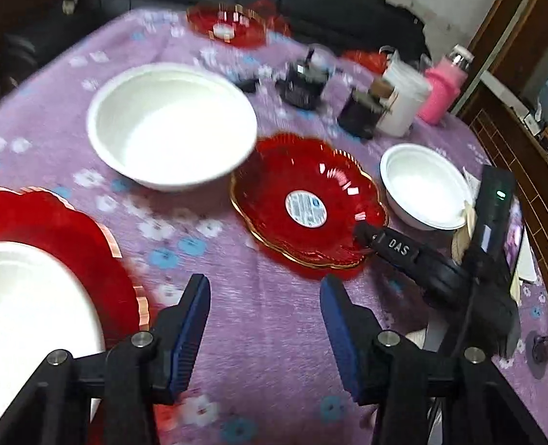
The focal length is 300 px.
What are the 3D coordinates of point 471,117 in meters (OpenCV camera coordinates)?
(1.022, -0.521, 1.218)

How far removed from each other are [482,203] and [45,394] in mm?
237

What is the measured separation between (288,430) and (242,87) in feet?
1.318

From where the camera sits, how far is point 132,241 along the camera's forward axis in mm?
219

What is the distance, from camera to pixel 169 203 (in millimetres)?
251

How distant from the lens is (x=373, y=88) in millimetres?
381

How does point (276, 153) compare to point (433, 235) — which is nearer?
point (276, 153)

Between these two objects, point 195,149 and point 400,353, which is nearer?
point 400,353

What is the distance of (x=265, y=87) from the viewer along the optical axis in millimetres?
418

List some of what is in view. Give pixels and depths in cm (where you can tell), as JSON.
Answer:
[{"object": "big white bowl", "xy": [174, 124], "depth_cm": 28.6}, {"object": "white plate", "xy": [9, 327]}, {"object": "large red plate", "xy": [24, 216], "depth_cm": 15.6}]

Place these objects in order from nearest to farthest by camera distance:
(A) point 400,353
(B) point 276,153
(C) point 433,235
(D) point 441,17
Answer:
(A) point 400,353 → (B) point 276,153 → (C) point 433,235 → (D) point 441,17

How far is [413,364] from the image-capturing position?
0.066 m

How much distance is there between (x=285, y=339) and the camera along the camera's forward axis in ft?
0.711

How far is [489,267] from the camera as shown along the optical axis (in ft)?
0.472

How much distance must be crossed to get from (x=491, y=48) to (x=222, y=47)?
5.309 feet

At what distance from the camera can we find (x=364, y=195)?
31.2cm

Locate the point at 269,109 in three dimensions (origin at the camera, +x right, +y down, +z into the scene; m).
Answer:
(-0.005, -0.154, 0.386)
